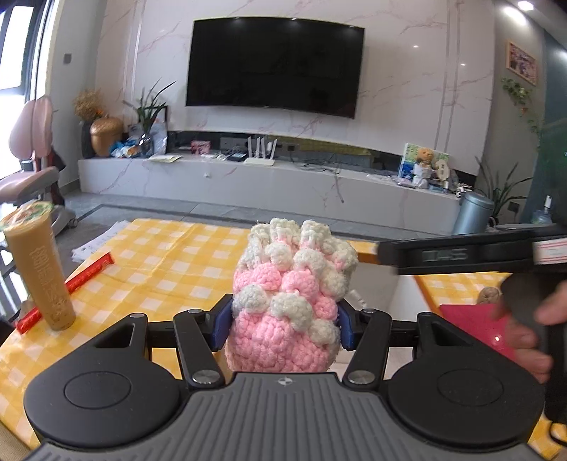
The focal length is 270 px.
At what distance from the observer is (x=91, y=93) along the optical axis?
4.773 feet

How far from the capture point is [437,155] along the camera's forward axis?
5.444 feet

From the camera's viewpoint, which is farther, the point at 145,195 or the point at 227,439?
the point at 145,195

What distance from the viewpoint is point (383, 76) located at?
4.832 feet

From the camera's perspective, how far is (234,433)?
0.045m

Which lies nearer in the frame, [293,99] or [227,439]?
[227,439]

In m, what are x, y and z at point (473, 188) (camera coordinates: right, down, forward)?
(1.530, -0.398, 1.732)

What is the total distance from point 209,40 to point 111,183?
49.70 inches

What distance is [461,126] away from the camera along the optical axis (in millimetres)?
1552

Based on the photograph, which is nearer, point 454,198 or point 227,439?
point 227,439

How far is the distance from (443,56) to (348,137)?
101.3 centimetres

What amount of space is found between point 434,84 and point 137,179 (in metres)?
2.252

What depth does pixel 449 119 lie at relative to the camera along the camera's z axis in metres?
1.548

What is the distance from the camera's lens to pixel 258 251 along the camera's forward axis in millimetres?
135

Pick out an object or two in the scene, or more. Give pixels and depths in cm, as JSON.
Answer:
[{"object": "red strip", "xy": [82, 277], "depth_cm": 35.9}, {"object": "yellow checked tablecloth", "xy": [170, 270], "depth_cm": 43.4}]

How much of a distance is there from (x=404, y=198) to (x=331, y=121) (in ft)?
2.324

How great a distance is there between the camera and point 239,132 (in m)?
1.743

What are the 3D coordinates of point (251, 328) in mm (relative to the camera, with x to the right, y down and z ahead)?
(-15, 40, 112)
